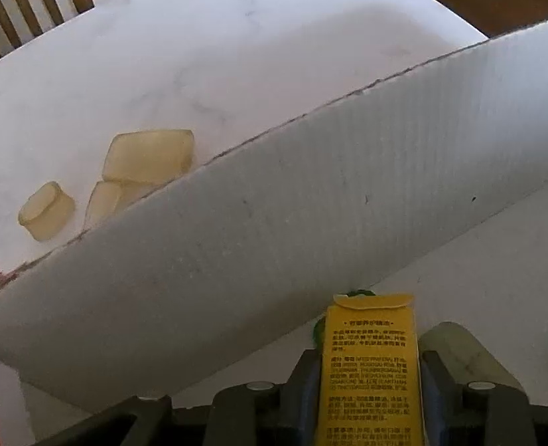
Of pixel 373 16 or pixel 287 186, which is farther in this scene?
pixel 373 16

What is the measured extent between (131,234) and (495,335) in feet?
0.498

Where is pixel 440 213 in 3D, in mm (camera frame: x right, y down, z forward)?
(67, -4, 194)

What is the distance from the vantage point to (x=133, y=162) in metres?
0.266

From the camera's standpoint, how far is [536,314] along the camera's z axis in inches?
7.55

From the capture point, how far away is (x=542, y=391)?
17.4 cm

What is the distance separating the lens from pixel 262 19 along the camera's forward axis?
33.3 centimetres

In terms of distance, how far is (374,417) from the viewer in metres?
0.128

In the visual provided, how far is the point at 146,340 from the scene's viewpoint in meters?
0.162

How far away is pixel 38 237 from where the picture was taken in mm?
267

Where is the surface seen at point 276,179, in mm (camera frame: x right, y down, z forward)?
(1, -12, 137)

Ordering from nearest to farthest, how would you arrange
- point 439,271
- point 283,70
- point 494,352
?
point 494,352
point 439,271
point 283,70

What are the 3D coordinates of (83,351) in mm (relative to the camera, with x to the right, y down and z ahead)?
(-62, 39, 148)

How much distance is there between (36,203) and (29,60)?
0.181 metres

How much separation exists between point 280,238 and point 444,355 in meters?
0.079

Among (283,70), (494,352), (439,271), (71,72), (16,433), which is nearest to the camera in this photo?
(16,433)

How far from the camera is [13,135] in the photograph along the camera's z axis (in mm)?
323

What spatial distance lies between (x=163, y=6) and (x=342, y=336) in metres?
0.320

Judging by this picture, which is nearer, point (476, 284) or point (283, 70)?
point (476, 284)

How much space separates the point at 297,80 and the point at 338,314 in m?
0.179

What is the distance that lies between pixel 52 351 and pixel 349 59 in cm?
24.0

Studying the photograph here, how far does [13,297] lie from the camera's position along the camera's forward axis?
0.118 metres

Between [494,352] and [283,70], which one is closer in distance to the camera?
[494,352]
